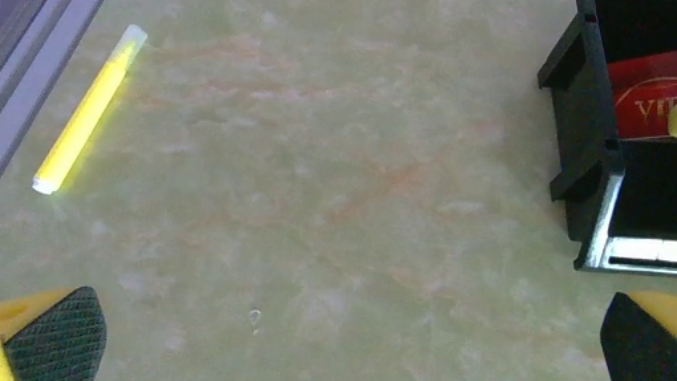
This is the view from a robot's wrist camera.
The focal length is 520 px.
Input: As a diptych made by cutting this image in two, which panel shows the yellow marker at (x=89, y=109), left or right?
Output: left
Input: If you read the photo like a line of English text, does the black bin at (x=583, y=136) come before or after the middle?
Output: after
